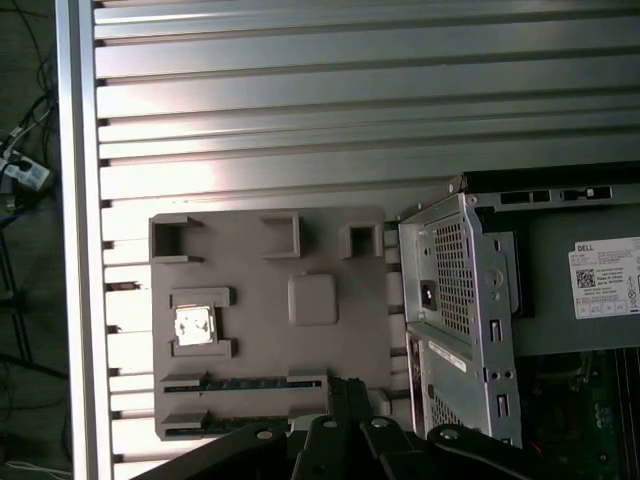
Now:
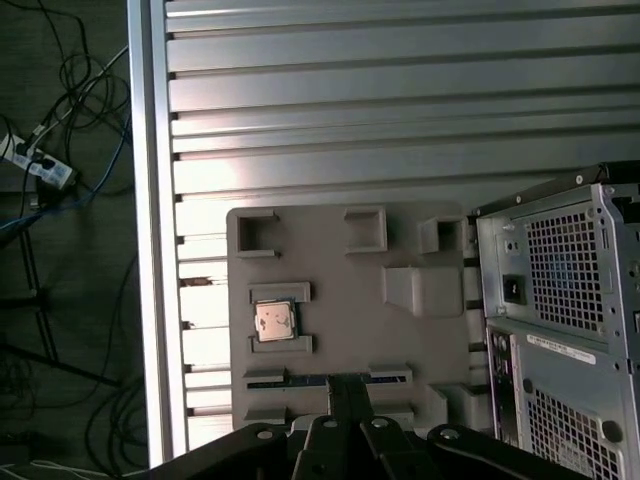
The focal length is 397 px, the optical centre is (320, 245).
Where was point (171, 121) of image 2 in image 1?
[99, 127]
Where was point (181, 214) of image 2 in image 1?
[107, 220]
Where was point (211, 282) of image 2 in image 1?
[139, 286]
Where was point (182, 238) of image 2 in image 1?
[110, 243]
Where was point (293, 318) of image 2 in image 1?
[212, 323]
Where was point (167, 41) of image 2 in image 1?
[95, 48]
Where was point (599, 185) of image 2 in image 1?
[463, 194]
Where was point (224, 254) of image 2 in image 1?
[147, 259]
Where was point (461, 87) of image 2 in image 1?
[387, 93]
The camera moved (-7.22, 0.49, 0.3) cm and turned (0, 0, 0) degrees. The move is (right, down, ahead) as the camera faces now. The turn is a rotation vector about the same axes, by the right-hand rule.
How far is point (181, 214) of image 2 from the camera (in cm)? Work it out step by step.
In image 1: (107, 220)
Lens distortion: small
With the camera's turn undone = (107, 220) rotated by (0, 0, 0) degrees = (107, 220)
Parallax in x = 107 − 181 = -74 px
Pixels from centre = 107 − 320 = -213 px
Depth = (focal length × move right − pixels from centre × move ahead) ÷ parallax = (397 × (-7.22) − (-213) × 0.3) ÷ (-74) = (-2866.34 − (-63.9)) ÷ (-74) = -2802.44 ÷ (-74) = 37.9 cm
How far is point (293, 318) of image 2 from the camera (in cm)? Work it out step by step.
In image 1: (212, 323)
Lens distortion: small
With the camera's turn undone = (212, 323) rotated by (0, 0, 0) degrees = (212, 323)
Parallax in x = 212 − 293 = -81 px
Pixels from centre = 212 − 320 = -108 px
Depth = (focal length × move right − pixels from centre × move ahead) ÷ parallax = (397 × (-7.22) − (-108) × 0.3) ÷ (-81) = (-2866.34 − (-32.4)) ÷ (-81) = -2833.94 ÷ (-81) = 35.0 cm
